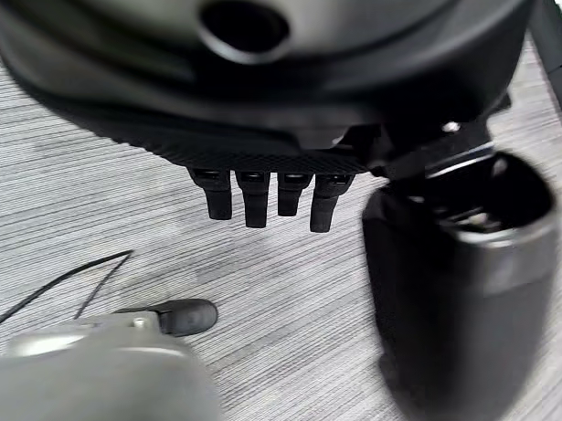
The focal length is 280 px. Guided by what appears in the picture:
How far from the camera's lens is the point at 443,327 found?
93mm

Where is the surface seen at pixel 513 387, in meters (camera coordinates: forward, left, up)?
(0.100, -0.090, -0.069)

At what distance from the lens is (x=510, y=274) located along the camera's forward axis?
80 millimetres

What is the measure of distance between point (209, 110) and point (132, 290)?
57.2 cm

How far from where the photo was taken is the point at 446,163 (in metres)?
0.08

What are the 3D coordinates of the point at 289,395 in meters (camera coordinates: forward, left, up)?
(0.593, -0.019, -0.407)

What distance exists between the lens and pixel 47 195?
527 mm

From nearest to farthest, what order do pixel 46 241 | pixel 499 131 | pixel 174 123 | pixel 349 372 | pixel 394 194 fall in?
pixel 174 123
pixel 394 194
pixel 46 241
pixel 349 372
pixel 499 131

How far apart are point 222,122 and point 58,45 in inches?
1.21

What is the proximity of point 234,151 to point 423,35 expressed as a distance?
0.05 m

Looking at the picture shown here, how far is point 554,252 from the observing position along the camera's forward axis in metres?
0.08

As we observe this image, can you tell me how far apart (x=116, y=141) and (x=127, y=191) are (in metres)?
0.54

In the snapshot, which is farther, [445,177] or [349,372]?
[349,372]

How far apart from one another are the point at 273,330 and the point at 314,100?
0.62m

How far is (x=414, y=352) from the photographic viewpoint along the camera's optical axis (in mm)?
107

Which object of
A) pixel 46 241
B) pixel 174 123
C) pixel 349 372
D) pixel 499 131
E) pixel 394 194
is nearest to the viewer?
pixel 174 123

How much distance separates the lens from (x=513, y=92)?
1.00 meters

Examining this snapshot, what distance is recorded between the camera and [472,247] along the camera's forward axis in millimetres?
78

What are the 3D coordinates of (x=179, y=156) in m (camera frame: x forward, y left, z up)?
(0.081, 0.029, 0.015)

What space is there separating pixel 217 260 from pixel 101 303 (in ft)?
0.72

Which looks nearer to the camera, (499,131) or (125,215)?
(125,215)

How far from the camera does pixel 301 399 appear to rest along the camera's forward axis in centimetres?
59.9

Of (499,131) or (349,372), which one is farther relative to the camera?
(499,131)
